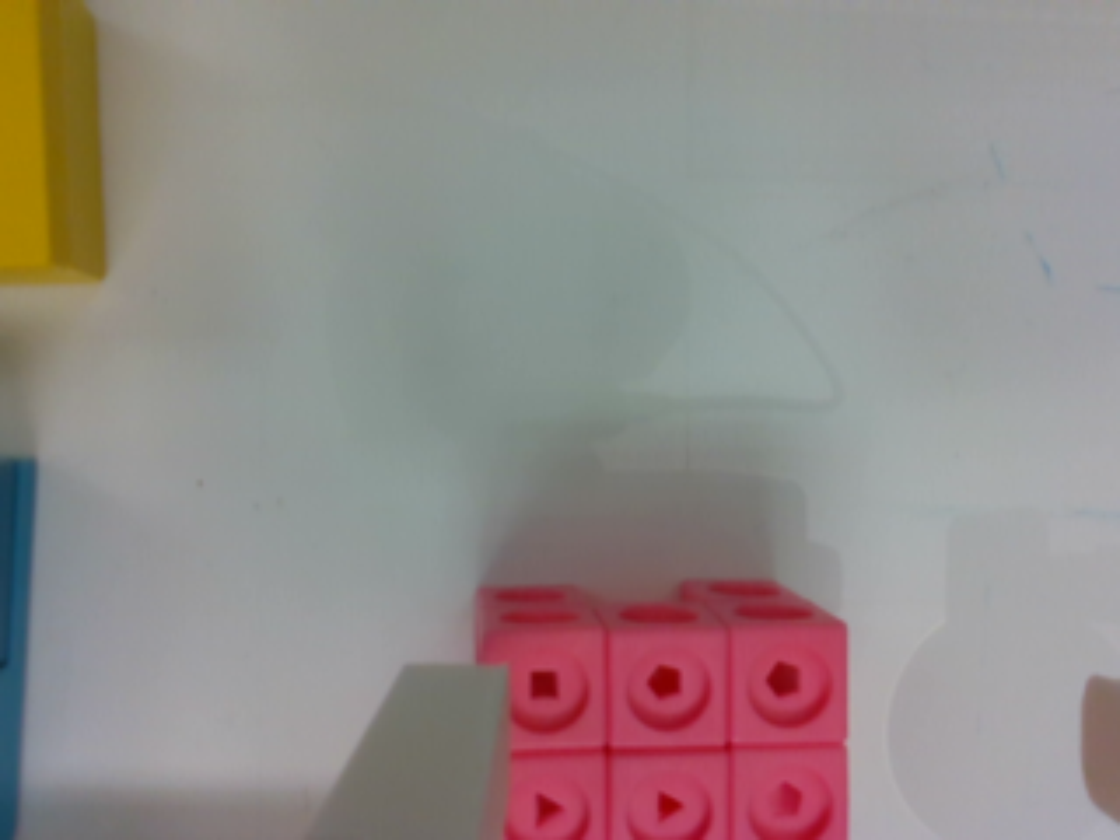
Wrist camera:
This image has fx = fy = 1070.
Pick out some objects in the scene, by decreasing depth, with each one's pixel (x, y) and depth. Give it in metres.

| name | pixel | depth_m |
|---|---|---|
| pink linking cube block | [729, 589] | 0.204 |
| blue block | [15, 477] | 0.189 |
| pink linking cube block | [796, 792] | 0.179 |
| pink linking cube block | [789, 659] | 0.175 |
| pink linking cube block | [677, 792] | 0.174 |
| pink linking cube block | [666, 663] | 0.173 |
| pink linking cube block | [554, 796] | 0.172 |
| yellow block | [50, 180] | 0.172 |
| pink linking cube block | [554, 652] | 0.171 |

